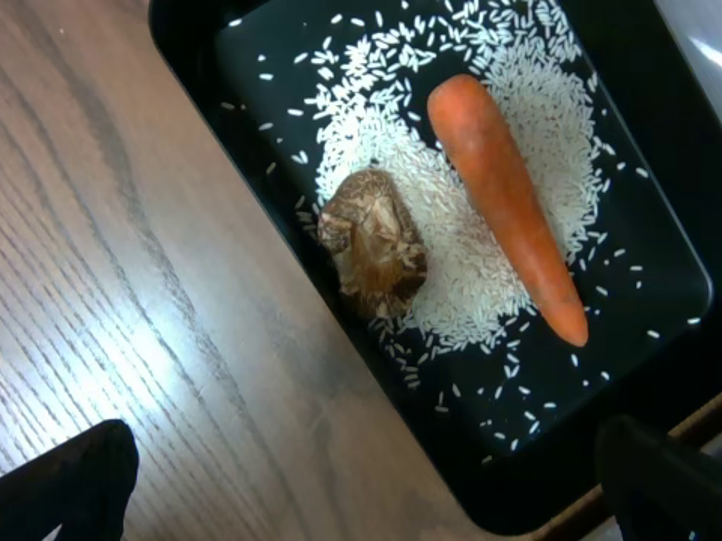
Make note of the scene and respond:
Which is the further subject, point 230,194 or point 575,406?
point 575,406

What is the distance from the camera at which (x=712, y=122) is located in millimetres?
210

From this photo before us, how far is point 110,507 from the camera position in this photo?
0.285 feet

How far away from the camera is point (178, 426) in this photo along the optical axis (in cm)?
22.9

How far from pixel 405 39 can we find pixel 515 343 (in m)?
0.157

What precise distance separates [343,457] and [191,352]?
0.292ft

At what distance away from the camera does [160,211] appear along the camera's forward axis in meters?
0.223

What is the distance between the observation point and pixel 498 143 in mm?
210

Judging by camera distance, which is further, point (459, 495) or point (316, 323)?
point (316, 323)

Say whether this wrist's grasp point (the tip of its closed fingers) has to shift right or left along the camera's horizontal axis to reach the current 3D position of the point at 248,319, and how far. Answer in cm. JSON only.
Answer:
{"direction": "left", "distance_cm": 5.3}

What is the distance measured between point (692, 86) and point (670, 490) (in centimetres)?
20.0

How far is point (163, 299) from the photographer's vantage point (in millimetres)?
225

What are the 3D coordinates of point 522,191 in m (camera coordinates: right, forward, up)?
(0.072, 0.215, 0.035)

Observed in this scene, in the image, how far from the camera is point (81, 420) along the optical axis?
224mm

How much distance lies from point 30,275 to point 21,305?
0.046ft

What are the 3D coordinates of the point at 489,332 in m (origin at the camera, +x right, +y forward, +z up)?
(0.064, 0.241, -0.031)

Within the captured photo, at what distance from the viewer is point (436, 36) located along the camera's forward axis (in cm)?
23.2

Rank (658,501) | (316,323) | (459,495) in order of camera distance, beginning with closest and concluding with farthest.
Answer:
1. (658,501)
2. (459,495)
3. (316,323)

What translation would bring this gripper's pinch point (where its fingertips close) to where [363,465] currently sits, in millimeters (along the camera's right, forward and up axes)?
(1, 145, -62)

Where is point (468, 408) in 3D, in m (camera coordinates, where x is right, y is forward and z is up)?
(0.054, 0.242, -0.069)

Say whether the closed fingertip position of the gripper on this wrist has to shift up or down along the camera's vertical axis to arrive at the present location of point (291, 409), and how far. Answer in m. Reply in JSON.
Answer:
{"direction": "down", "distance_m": 0.033}

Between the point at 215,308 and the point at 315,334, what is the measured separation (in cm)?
4.8

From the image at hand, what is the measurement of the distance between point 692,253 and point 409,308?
0.156m

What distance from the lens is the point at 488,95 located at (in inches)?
8.29

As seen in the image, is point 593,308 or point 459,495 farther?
point 593,308

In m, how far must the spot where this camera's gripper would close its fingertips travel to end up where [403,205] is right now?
0.141

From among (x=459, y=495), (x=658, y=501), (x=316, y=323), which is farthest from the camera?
(x=316, y=323)
